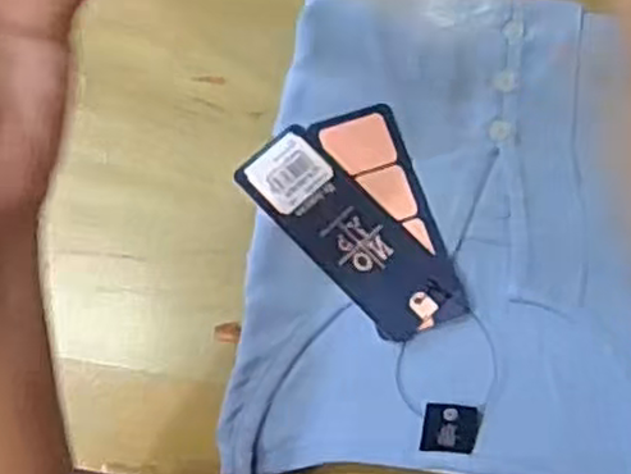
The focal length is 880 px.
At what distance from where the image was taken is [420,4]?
475 millimetres

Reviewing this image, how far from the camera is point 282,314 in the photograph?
1.398 ft

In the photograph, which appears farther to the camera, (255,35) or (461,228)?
(255,35)

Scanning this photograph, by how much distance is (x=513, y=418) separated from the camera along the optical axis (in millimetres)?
421

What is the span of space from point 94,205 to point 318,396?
15.4 centimetres

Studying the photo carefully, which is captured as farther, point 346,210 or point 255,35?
point 255,35

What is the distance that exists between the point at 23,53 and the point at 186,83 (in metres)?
0.241

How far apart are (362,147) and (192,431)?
166 mm

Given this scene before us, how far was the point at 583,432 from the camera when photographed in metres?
0.423

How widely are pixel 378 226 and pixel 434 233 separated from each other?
0.028 metres

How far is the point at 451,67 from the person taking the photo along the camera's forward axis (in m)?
0.466

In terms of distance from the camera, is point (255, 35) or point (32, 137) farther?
point (255, 35)

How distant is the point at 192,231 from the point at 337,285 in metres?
0.092

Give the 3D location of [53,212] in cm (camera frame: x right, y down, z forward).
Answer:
(-13.3, -1.3, 46.4)

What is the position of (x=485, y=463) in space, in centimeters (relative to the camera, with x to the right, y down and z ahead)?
(8.1, 10.7, 41.6)

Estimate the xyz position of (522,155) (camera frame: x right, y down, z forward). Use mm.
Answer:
(108, -42, 451)

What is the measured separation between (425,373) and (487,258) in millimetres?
65

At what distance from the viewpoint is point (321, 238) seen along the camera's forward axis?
1.430 feet

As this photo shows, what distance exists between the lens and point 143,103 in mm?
486

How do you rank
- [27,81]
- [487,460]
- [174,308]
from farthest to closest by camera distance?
[174,308] > [487,460] > [27,81]

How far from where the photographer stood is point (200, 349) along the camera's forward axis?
1.510 feet

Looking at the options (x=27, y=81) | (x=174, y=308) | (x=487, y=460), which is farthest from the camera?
(x=174, y=308)

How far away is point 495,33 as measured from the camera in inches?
18.68
